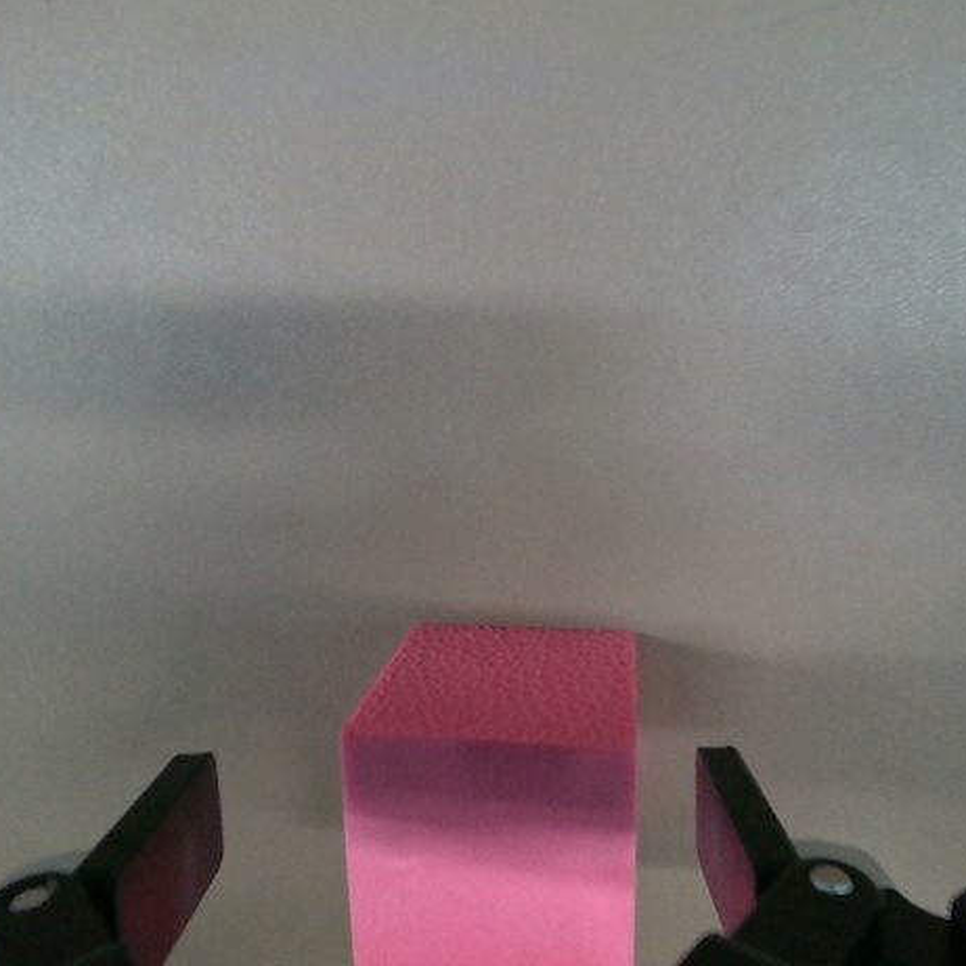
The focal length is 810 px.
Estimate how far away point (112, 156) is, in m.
0.207
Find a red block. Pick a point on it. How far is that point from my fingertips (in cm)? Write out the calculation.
Where the fingertips would meet: at (460, 761), depth ≈ 16.4 cm
Red block: at (497, 788), depth ≈ 16.2 cm
Ahead = object depth - fingertip depth = 16.2 - 16.4 = -0.2 cm
Right of the fingertips ≈ 0.8 cm
Down from the fingertips ≈ 0.5 cm
Straight-line distance = √(ahead² + right² + down²) = √((-0.2)² + 0.8² + 0.5²) = 1.0 cm
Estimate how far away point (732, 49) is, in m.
0.183
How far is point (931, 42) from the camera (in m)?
0.178
